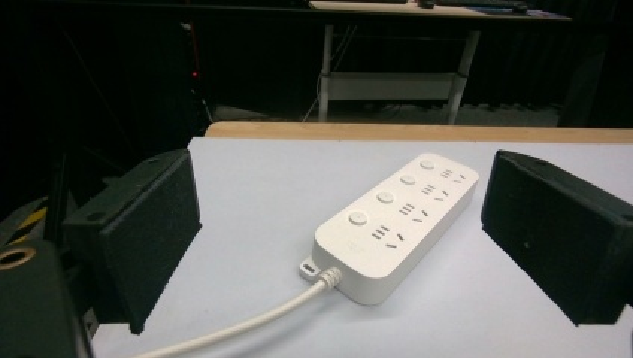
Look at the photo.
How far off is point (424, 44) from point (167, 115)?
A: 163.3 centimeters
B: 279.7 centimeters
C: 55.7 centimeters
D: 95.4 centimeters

A

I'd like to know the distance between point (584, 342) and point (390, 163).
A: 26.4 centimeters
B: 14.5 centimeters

A

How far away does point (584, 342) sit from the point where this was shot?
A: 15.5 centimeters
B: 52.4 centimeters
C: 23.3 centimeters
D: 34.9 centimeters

C

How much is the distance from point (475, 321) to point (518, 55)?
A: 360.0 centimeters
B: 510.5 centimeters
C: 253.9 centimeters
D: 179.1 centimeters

C

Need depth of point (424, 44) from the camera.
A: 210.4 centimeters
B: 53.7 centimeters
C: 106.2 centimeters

A

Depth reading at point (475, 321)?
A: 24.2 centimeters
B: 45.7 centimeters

A

